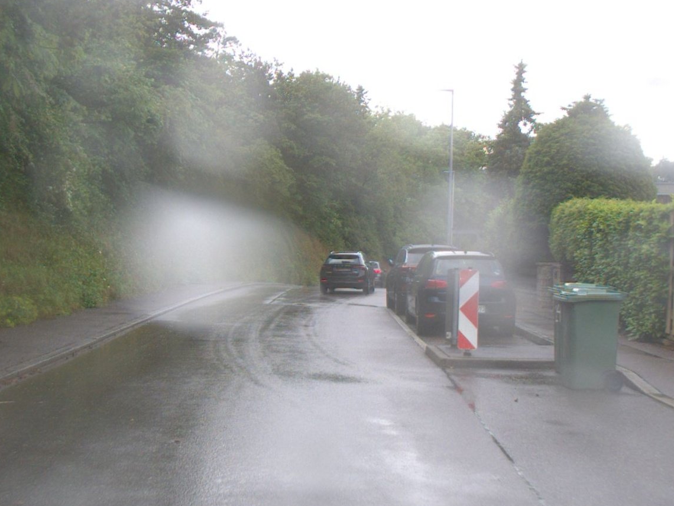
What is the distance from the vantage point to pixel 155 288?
2816 centimetres

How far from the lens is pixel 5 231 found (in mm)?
17308

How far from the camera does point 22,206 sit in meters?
19.2

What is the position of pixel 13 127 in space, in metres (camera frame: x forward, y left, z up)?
(16.42, 5.60, 2.07)

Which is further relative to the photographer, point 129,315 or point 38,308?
point 129,315

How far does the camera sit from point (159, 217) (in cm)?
3432

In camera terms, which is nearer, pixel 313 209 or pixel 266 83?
pixel 266 83

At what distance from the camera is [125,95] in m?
24.6

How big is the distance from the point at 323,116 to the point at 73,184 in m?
52.6

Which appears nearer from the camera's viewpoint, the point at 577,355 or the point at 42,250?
the point at 577,355

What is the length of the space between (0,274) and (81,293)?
3.41 meters

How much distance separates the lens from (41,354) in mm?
12715

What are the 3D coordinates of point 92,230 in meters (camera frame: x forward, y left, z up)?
(23.09, 5.95, 0.52)

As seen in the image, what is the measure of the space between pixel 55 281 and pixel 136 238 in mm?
9224

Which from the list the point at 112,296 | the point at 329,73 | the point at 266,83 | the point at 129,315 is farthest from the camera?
the point at 329,73

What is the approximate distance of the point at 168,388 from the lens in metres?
10.5

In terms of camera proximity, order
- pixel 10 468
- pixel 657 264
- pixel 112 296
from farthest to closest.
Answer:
pixel 112 296 → pixel 657 264 → pixel 10 468

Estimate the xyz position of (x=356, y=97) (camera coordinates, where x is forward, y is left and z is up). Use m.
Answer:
(74.01, -1.47, 11.46)

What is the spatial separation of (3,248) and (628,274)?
1048 centimetres

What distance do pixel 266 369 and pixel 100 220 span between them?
1341cm

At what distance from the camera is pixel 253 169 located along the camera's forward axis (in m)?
56.0

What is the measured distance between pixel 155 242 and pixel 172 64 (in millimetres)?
14034

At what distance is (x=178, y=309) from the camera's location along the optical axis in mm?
21623
